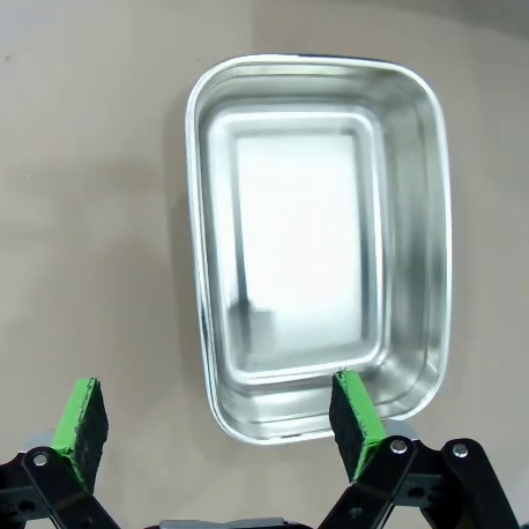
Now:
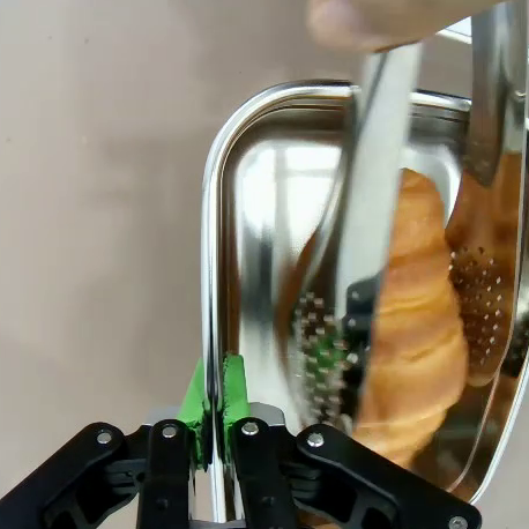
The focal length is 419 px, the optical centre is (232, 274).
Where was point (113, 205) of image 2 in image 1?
[77, 237]
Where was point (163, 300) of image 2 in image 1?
[162, 338]
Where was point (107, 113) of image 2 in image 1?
[48, 129]
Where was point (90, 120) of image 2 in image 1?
[28, 142]
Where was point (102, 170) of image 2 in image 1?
[54, 198]
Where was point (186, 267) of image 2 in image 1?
[181, 293]
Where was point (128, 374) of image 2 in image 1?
[140, 432]
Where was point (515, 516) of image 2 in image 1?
out of view
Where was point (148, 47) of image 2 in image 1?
[82, 43]
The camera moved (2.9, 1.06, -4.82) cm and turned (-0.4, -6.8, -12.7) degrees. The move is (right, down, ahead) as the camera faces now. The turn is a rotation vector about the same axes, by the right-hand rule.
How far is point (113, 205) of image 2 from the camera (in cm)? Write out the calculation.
In image 1: (77, 237)
Lens distortion: too large to triangulate
Depth ≈ 28.2 cm
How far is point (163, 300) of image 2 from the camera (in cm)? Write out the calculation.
In image 1: (162, 338)
Lens distortion: small
With the camera's turn undone = (162, 338) rotated by (0.4, 6.8, 12.7) degrees = (200, 323)
Shift in x = 200 - 163 = 37 px
Pixels from centre = 200 - 232 = -32 px
Depth = (focal length * move right - pixels from centre * move ahead) / shift = (419 * 2.9 - (-32) * (-4.82)) / 37 = (1215.1 - 154.24) / 37 = 1060.86 / 37 = 28.7 cm
